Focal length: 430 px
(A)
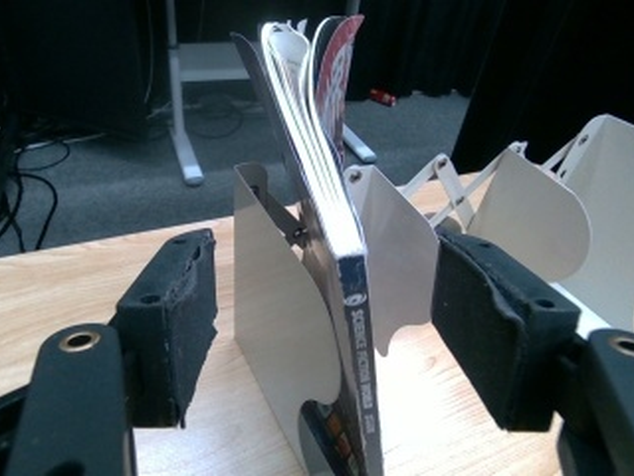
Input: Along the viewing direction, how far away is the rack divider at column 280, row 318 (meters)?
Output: ~0.25m.
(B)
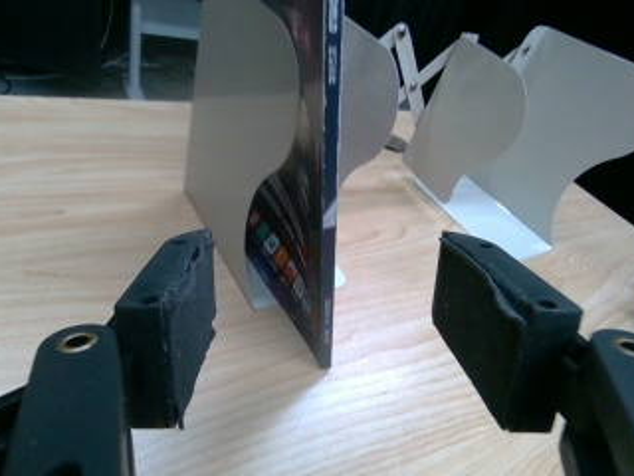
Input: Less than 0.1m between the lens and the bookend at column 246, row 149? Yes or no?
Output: No.
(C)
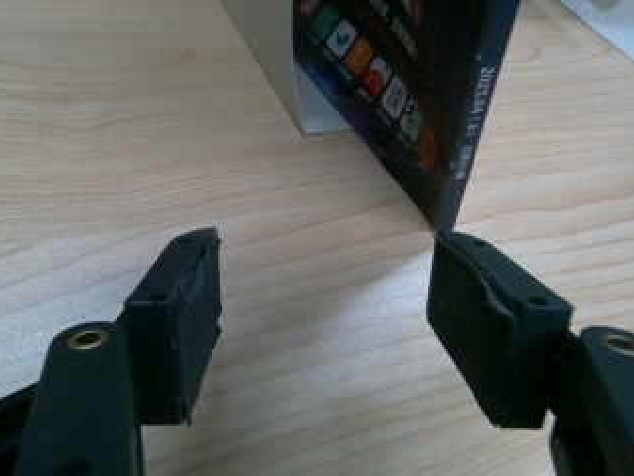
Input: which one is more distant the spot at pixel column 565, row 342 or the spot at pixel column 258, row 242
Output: The spot at pixel column 258, row 242.
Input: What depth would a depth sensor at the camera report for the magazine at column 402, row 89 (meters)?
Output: ~0.15m.
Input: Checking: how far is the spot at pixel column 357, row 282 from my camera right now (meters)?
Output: ~0.14m.
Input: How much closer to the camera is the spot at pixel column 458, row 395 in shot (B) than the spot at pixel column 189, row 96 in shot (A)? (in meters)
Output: 1.78m.
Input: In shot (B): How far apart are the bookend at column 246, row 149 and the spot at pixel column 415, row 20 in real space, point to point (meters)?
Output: ~2.42m.
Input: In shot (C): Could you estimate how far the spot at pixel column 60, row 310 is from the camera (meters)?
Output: ~0.11m.
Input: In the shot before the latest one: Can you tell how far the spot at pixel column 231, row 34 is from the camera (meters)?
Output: ~0.24m.
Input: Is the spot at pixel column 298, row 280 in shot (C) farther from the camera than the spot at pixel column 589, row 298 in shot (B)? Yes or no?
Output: No.
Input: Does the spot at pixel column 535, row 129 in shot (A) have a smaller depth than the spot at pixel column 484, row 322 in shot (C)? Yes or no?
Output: No.
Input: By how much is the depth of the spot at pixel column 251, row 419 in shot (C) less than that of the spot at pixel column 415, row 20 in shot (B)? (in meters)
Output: 2.22m.
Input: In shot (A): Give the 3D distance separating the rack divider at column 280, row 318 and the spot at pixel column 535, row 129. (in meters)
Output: ~1.47m.
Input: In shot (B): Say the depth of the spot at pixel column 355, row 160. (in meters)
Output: ~0.32m.
